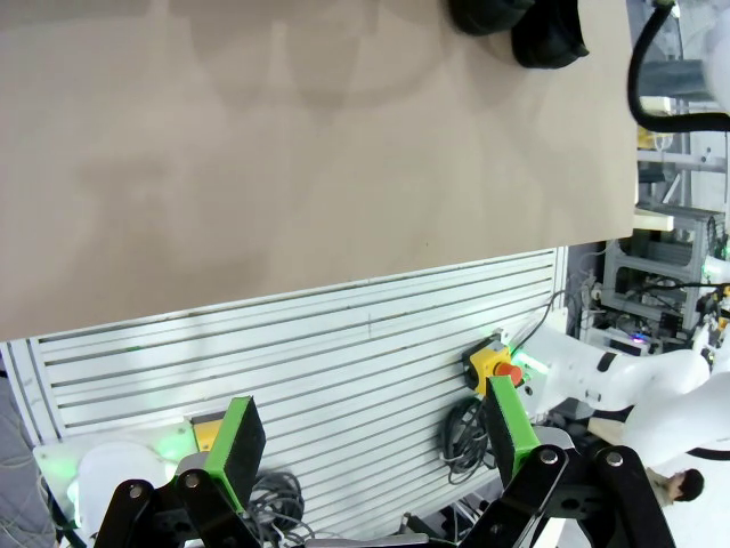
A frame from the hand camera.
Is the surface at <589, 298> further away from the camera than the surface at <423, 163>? yes
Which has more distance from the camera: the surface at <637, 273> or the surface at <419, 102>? the surface at <637, 273>
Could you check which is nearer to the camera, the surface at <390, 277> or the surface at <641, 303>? the surface at <390, 277>
